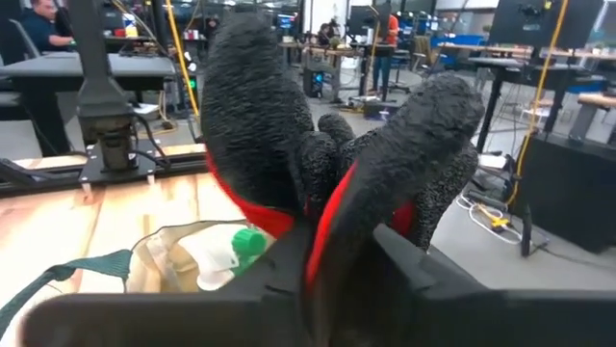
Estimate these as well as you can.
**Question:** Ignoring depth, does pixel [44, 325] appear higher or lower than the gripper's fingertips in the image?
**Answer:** Lower

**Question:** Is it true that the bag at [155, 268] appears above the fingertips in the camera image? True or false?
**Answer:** False

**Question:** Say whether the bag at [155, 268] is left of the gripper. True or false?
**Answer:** True

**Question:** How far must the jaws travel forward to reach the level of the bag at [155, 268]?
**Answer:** 8.9 centimeters

